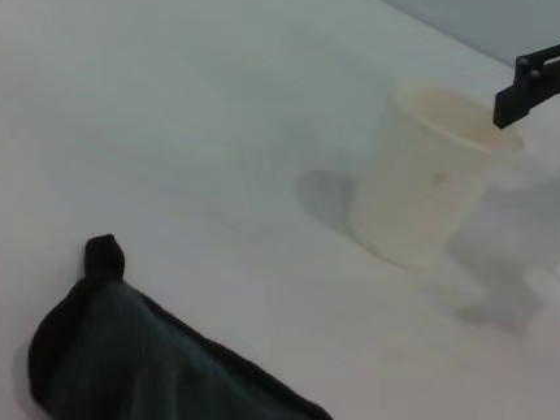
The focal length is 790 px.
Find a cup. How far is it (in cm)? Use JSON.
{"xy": [426, 181], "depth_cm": 38.1}
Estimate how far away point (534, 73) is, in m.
0.385
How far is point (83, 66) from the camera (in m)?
0.473
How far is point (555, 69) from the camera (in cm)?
38.6
